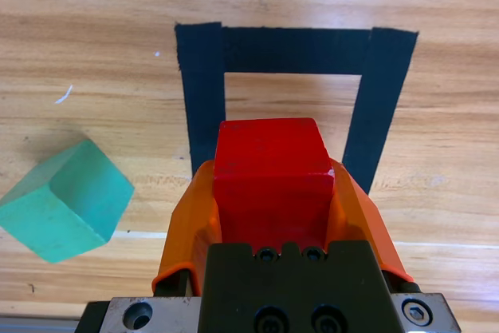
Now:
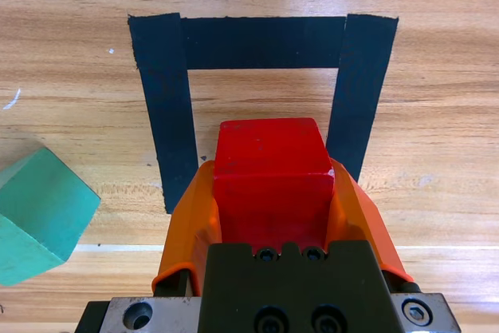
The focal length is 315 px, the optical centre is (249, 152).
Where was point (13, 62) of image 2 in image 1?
[68, 61]
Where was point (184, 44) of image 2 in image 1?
[223, 49]
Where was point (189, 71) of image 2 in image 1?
[226, 74]
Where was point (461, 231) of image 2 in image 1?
[468, 231]
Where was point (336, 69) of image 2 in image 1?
[360, 76]
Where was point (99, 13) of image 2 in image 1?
[149, 20]
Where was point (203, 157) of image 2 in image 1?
hidden
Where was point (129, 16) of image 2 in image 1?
[176, 23]
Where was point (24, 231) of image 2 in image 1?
[74, 213]
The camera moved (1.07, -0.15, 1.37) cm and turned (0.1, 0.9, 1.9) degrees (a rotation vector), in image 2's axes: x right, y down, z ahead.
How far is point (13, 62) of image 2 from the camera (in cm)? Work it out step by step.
Same point in image 1: (68, 61)
Lens distortion: small
With the camera's turn undone = (68, 61) rotated by (-0.1, -0.9, -1.9) degrees = (59, 67)
Parallax in x = 59 - 13 = 46 px
Pixels from centre = 59 - 249 = -190 px
Depth = (focal length * move right - pixels from centre * move ahead) / parallax = (315 * 1.07 - (-190) * 1.37) / 46 = (337.05 - (-260.3)) / 46 = 597.35 / 46 = 13.0 cm
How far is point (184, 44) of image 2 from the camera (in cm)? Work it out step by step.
Same point in image 1: (223, 49)
Lens distortion: small
With the camera's turn undone = (223, 49) rotated by (-0.1, -0.9, -1.9) degrees = (215, 50)
Parallax in x = 215 - 184 = 31 px
Pixels from centre = 215 - 249 = -34 px
Depth = (focal length * move right - pixels from centre * move ahead) / parallax = (315 * 1.07 - (-34) * 1.37) / 31 = (337.05 - (-46.58)) / 31 = 383.63 / 31 = 12.4 cm
